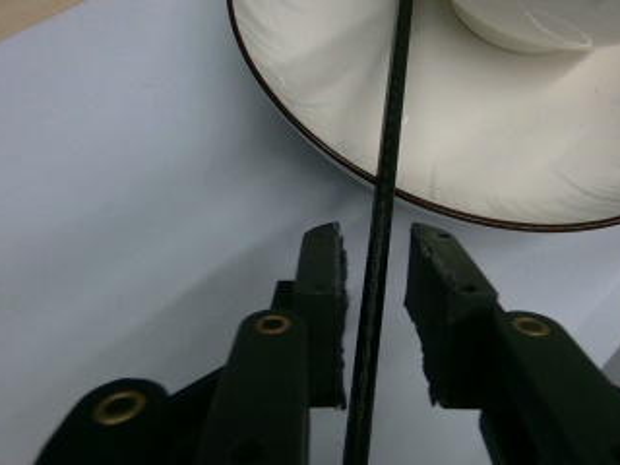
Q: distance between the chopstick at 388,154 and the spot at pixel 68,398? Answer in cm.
11.4

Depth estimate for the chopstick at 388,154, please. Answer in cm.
10.2

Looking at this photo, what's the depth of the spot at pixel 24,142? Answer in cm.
15.4

